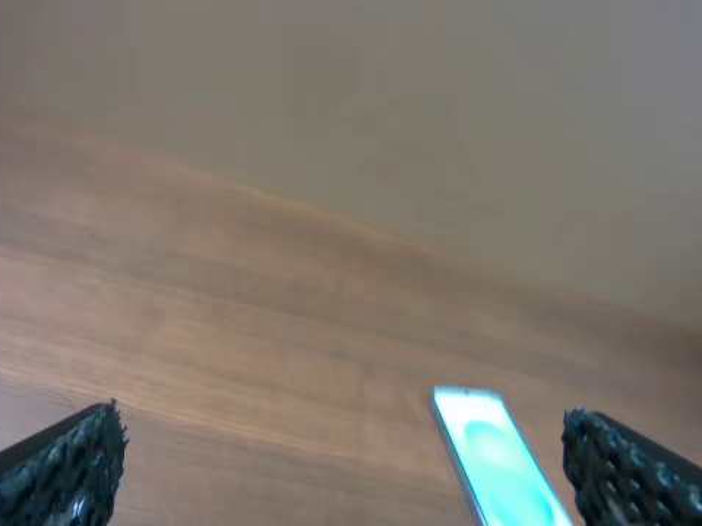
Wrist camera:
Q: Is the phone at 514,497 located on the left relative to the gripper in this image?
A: No.
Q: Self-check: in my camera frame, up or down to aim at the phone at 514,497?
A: down
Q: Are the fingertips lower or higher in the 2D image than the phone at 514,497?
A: Higher.
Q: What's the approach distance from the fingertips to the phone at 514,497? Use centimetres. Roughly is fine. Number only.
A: 15
